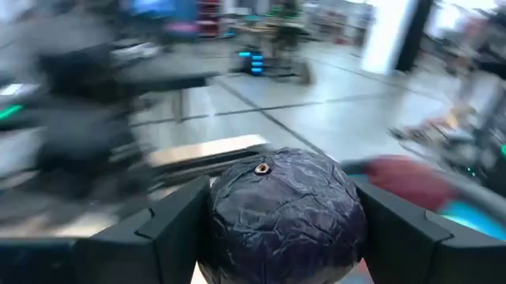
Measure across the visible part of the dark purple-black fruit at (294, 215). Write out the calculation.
Real size ~ 5.0 cm
Endpoints: (209, 215), (365, 215)
Size in the image = 365 - 209 = 156 px
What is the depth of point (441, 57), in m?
4.708
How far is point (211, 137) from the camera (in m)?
2.536
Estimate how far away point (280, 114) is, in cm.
321.0
